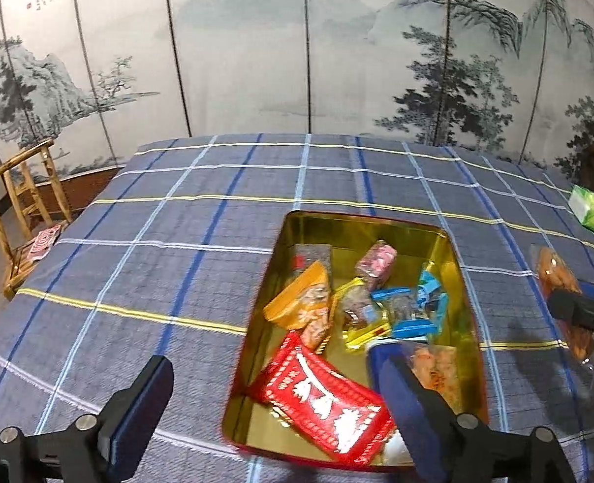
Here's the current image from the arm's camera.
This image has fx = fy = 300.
What distance is the point at [264, 123] from the camera at? Report lengths in inches. Use a full sentence.
From the lens, the point at [264, 123] is about 44.8 in away.
Kindly provide the distance between the point at [118, 259] and the point at [164, 326]. Report lengths in inches. Use a full sentence.
The Euclidean distance from the point at [118, 259] to the point at [164, 326] measures 5.5 in.
I'd like the distance from the camera to the point at [118, 259]. Report lengths in inches. Use a full sentence.
The image puts the point at [118, 259] at a depth of 13.4 in.
Give the depth of the point at [263, 120] relative to the camera. Report lengths in inches. Use a full sentence.
The depth of the point at [263, 120] is 44.5 in.
Note to self: check how much farther the point at [366, 129] is from the camera than the point at [164, 326]. Report lengths in inches. Use a full sentence.
Along the optical axis, the point at [366, 129] lies beyond the point at [164, 326] by 33.2 in.
The point at [254, 428] or the point at [221, 115], which one's closer? Use a full sentence.
Of the point at [221, 115] and the point at [254, 428], the shallower in depth is the point at [254, 428].
Not the pixel distance, the real one: how far is the point at [264, 123] from the point at [254, 428]? Report lengths in inches. Use a full sentence.
A string stretched from the point at [264, 123] to the point at [254, 428] would measure 44.4 in.
